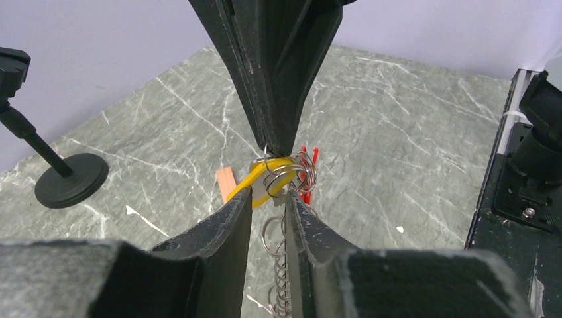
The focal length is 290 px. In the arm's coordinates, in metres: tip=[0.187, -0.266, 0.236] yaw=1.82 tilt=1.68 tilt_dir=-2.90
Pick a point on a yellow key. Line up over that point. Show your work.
Yellow key: at (260, 177)
Where the gripper would land: (268, 194)
Offset right in the picture ≈ -0.003 m
Offset up in the picture ≈ 0.001 m
Picture right, in the arm's axes = (cos(yaw), sin(yaw)) = (cos(1.82), sin(1.82)) = (-0.247, 0.969)
Picture up, in the arm's axes = (-sin(yaw), cos(yaw)) = (-0.969, -0.247)
Move = offset right * picture right + offset up * picture up = -0.003 * (-0.247, 0.969) + 0.001 * (-0.969, -0.247) = (0.000, -0.003) m
Goal = tip + move = (0.187, -0.266) + (0.000, -0.003) = (0.187, -0.269) m
Length of the move = sqrt(0.000^2 + (-0.003)^2) = 0.003 m
Lined up already (within 0.02 m)? 0.003 < 0.02, so yes
